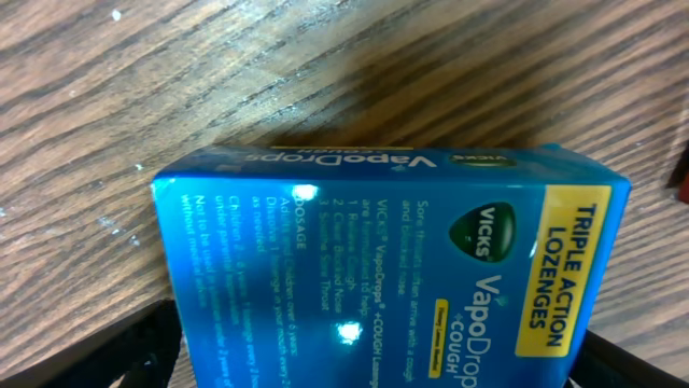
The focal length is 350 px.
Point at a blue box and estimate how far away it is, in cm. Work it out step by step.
Position in the image: (381, 267)
Opposite edges: (168, 266), (604, 266)
Size in pixels = 604 - 168 = 436 px
Physical size: about 7.6 cm
Depth = focal length * physical size / size in pixels = 350 * 7.6 / 436 = 6.1 cm
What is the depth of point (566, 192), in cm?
5.4
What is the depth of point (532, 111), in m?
0.08
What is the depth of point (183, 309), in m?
0.07
